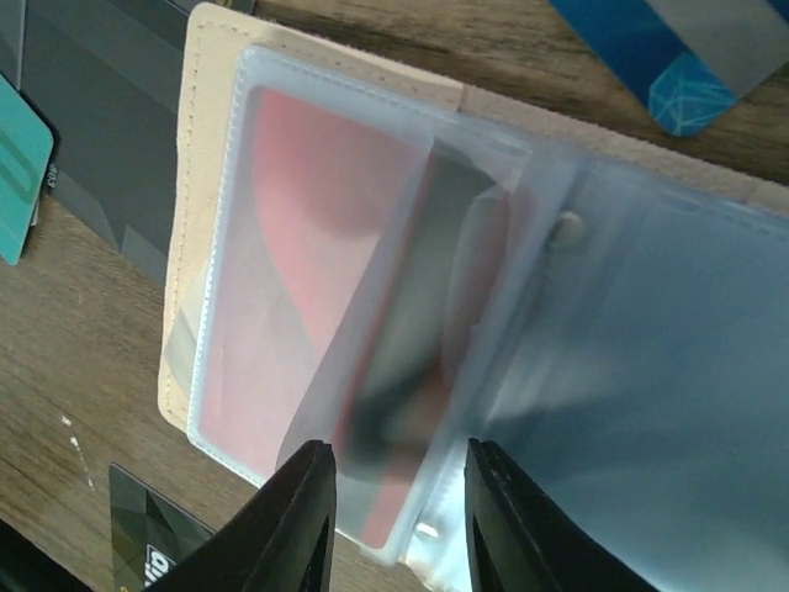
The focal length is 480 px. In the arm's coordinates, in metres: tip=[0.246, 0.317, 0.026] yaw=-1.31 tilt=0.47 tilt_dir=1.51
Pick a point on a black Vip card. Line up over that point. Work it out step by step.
Black Vip card: at (154, 535)
Spot straight below the gripper: (405, 462)
Error right in the picture ~ -0.102 m
Error up in the picture ~ -0.070 m
Picture right, in the arm's axes = (cos(yaw), sin(yaw)) = (cos(-1.31), sin(-1.31)) = (0.258, -0.966)
Picture up, in the arm's axes = (-sin(yaw), cos(yaw)) = (0.966, 0.258)
Move = error right * picture right + error up * picture up = -0.102 * (0.258, -0.966) + (-0.070) * (0.966, 0.258) = (-0.094, 0.080) m
Goal = tip + move = (0.246, 0.317) + (-0.094, 0.080) = (0.152, 0.397) m
Distance to move = sqrt((-0.094)**2 + 0.080**2) = 0.123 m
Lined up already (within 0.02 m)? 0.123 >= 0.02, so no
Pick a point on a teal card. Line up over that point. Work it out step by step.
Teal card: at (26, 136)
Spot straight below the gripper: (405, 462)
Error right in the picture ~ -0.114 m
Error up in the picture ~ 0.065 m
Picture right, in the arm's axes = (cos(yaw), sin(yaw)) = (cos(-1.31), sin(-1.31)) = (0.258, -0.966)
Picture up, in the arm's axes = (-sin(yaw), cos(yaw)) = (0.966, 0.258)
Move = error right * picture right + error up * picture up = -0.114 * (0.258, -0.966) + 0.065 * (0.966, 0.258) = (0.033, 0.127) m
Goal = tip + move = (0.246, 0.317) + (0.033, 0.127) = (0.279, 0.444) m
Distance to move = sqrt(0.033**2 + 0.127**2) = 0.131 m
Lined up already (within 0.02 m)? 0.131 >= 0.02, so no
